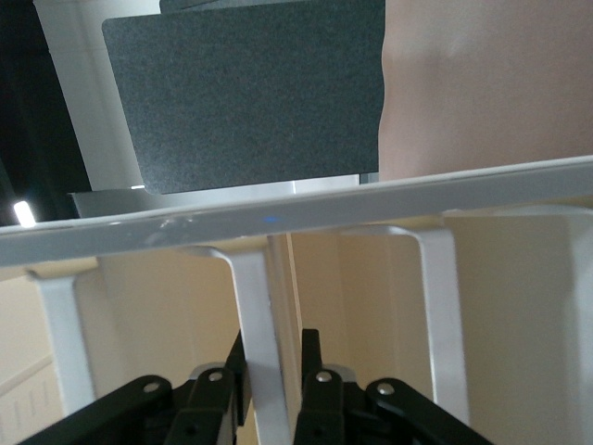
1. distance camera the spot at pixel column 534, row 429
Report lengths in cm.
19.8 cm or so.
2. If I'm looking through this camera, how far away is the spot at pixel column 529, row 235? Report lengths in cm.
16.7 cm.
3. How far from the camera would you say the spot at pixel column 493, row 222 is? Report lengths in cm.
The depth is 18.8 cm.
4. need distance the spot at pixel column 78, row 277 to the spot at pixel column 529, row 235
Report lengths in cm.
Just about 19.1 cm.
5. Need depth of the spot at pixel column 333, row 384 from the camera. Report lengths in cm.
Maybe 11.5 cm.
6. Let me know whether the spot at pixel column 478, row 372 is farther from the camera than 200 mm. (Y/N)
Y.
